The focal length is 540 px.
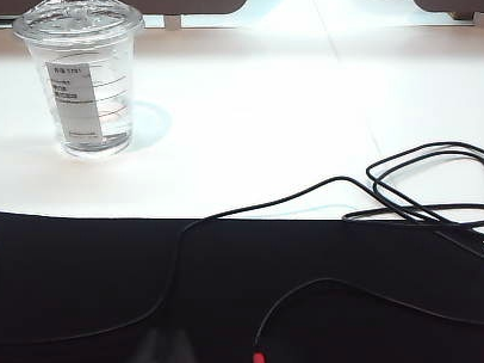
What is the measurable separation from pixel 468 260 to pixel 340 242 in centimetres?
7.4

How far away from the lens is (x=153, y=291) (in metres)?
0.309

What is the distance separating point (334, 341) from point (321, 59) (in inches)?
15.94

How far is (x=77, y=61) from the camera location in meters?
0.384

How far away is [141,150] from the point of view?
0.448 meters

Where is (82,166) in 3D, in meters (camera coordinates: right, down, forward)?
(-0.127, -0.012, 0.428)

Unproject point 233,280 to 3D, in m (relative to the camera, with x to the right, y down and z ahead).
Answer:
(-0.005, 0.056, 0.317)

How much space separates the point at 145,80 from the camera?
1.869 ft

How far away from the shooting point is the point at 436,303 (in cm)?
30.5

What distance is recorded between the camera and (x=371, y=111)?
1.678ft

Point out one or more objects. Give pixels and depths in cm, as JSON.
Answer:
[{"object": "black mat", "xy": [309, 326], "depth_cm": 29.0}]

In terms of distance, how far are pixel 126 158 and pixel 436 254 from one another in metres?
0.242

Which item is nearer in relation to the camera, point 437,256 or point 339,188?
point 437,256

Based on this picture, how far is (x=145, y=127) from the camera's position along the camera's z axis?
485 mm

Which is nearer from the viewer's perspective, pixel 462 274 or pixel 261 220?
pixel 462 274

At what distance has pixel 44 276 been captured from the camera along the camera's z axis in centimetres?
31.7

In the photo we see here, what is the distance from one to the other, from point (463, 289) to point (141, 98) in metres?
0.343

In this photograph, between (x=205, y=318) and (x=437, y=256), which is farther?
(x=437, y=256)
